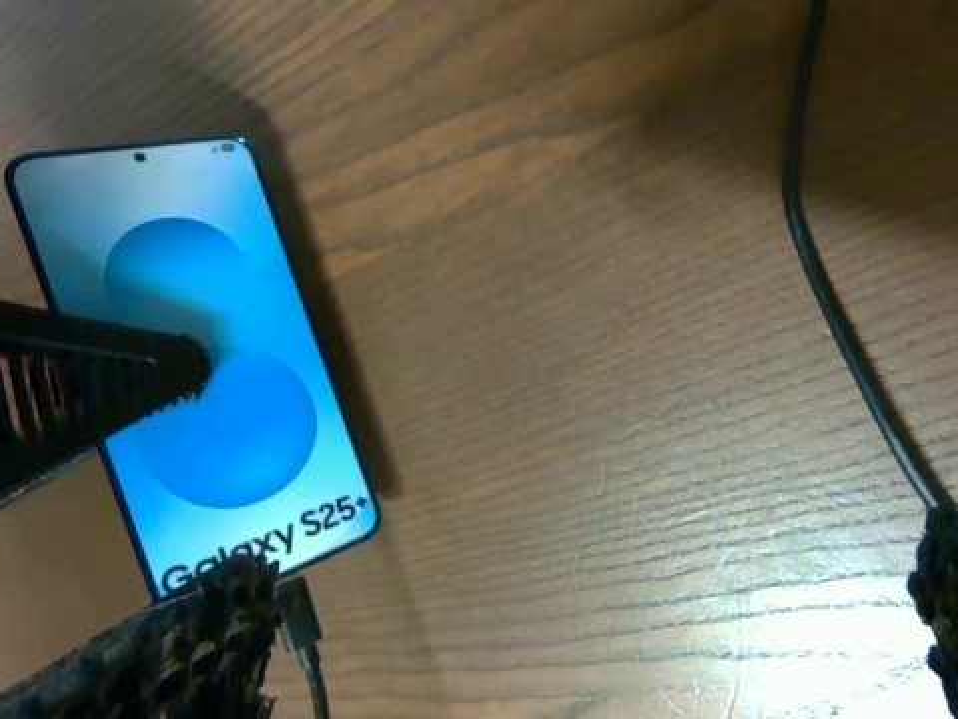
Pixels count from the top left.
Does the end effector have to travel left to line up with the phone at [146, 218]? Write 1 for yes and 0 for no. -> 1
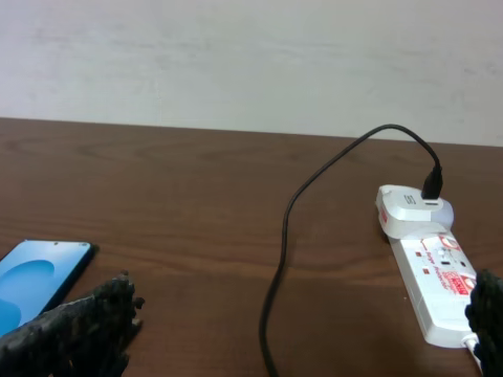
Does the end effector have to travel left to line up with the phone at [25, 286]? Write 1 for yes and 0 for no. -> 1
